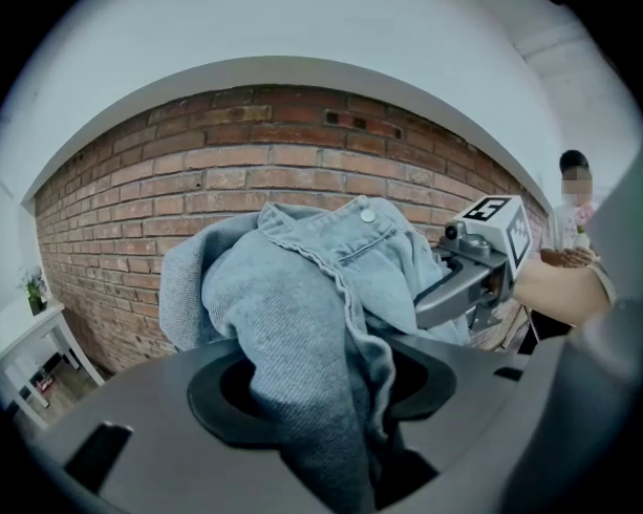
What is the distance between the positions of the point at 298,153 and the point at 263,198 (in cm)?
14.2

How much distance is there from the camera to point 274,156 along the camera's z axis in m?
0.346

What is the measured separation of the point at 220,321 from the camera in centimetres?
7.8

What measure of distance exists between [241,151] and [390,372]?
0.477 m

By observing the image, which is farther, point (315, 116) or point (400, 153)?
point (400, 153)

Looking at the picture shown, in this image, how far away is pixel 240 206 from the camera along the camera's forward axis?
1.201 feet

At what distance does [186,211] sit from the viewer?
0.344m

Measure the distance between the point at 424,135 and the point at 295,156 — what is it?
40.9 cm

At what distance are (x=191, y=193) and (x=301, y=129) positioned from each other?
33.1 centimetres

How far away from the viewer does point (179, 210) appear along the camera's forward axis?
34.0 cm

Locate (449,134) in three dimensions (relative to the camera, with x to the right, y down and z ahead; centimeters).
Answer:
(44.4, -43.0, 37.5)

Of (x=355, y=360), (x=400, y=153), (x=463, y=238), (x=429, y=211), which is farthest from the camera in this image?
(x=429, y=211)

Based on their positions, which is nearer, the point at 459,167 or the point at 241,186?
the point at 241,186

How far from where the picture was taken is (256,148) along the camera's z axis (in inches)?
13.10

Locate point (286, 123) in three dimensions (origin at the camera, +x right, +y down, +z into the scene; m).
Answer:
(-0.088, -0.337, 0.324)

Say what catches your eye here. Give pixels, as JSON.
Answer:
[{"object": "denim jacket", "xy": [304, 306]}]

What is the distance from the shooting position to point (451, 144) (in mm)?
386

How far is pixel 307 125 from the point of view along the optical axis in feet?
1.091
